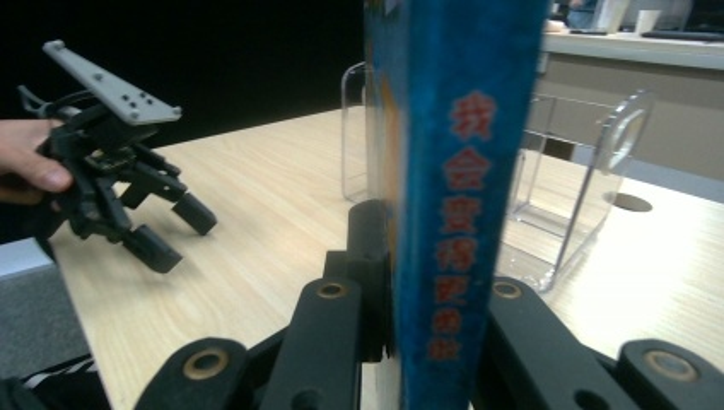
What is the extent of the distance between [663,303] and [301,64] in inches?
53.95

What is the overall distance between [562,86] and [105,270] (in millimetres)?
1599

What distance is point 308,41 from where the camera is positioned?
1.41m

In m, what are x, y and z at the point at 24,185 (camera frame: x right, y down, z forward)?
(-0.261, -0.015, 0.286)

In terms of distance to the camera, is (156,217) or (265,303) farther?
(156,217)

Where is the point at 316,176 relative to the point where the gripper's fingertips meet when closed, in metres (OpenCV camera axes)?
(-0.067, -0.043, 0.371)

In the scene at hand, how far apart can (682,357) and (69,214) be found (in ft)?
1.08

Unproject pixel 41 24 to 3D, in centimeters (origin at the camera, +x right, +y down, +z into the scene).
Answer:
(-77.4, -43.6, 89.5)

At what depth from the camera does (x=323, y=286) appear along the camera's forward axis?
72 millimetres

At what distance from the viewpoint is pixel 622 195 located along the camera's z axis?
1.493 ft

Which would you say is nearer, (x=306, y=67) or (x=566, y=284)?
(x=566, y=284)

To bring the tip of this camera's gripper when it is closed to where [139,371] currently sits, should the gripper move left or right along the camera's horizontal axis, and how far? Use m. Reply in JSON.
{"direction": "left", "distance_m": 0.149}

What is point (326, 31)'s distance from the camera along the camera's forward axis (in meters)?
1.45

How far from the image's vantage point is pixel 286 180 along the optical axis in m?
0.47

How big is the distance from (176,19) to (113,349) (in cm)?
112.1

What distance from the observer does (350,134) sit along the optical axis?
390 millimetres

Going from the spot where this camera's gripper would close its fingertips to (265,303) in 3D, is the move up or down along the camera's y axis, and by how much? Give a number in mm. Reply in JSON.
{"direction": "down", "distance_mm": 70}

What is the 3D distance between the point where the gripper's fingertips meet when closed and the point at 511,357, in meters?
0.06

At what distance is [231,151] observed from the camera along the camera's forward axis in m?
0.56

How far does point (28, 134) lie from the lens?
27.5 centimetres

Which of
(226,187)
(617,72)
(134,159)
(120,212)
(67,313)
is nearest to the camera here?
(120,212)

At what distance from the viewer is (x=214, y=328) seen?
0.26m

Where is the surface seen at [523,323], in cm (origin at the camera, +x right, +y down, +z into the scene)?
(2.7, 2.0, 6.3)

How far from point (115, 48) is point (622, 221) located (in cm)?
121.8

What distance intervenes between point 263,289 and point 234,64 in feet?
3.77

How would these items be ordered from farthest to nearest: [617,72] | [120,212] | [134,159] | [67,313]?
[617,72] → [67,313] → [134,159] → [120,212]
